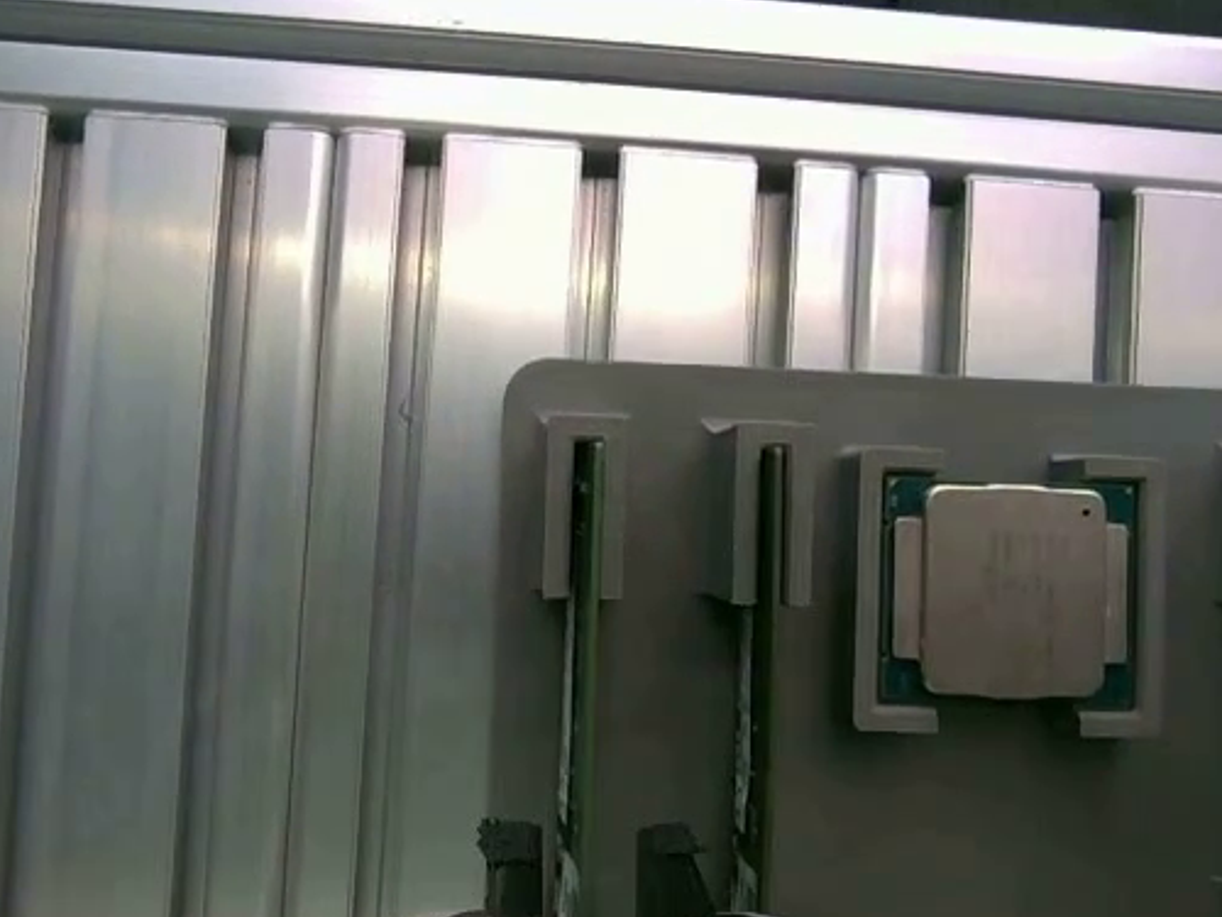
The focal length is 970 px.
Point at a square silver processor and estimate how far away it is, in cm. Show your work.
Location: (1015, 578)
Edges: (1012, 698), (1017, 488)
Size in pixels = sqrt((1017 - 1012)^2 + (698 - 488)^2) = 210 px
Physical size ≈ 4.2 cm
Distance from the camera = focal length * physical size / size in pixels = 970 * 4.2 / 210 = 19.4 cm
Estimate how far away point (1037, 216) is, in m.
0.219
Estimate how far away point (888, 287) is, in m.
0.218
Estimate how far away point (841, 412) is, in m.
0.208
